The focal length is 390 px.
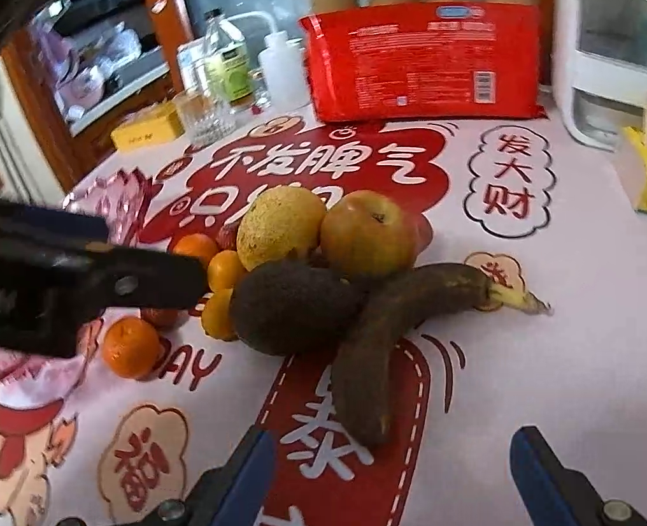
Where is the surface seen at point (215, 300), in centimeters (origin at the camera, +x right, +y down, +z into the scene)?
(-7.6, 2.4, 26.4)

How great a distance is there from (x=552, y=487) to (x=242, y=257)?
0.767 ft

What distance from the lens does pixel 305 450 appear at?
198 millimetres

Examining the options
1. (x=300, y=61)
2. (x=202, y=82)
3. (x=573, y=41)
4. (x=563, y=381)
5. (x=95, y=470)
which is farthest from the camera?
(x=202, y=82)

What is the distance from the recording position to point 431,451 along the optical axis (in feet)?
0.59

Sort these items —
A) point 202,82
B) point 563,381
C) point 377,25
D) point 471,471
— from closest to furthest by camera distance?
point 471,471 → point 563,381 → point 377,25 → point 202,82

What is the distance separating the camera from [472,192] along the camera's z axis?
33.4 cm

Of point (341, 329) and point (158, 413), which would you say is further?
point (158, 413)

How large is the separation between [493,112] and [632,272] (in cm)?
28.3

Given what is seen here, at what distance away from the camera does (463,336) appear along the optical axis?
0.23 m

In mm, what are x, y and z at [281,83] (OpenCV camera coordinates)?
(-76, -284, 568)

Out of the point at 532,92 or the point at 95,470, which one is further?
the point at 532,92

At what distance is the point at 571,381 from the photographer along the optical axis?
0.604 feet

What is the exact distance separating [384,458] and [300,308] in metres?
0.09

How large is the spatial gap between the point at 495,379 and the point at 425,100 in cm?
36.4

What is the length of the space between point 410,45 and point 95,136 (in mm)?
1425

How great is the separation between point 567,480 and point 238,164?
48.2 centimetres

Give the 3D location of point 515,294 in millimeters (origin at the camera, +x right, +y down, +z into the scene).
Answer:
(119, 18, 222)

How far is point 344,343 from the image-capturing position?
212mm

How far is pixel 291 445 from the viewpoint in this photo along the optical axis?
0.661 feet

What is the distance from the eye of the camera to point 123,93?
1.41m

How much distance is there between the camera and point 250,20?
62.7cm

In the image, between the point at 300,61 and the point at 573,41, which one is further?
the point at 300,61
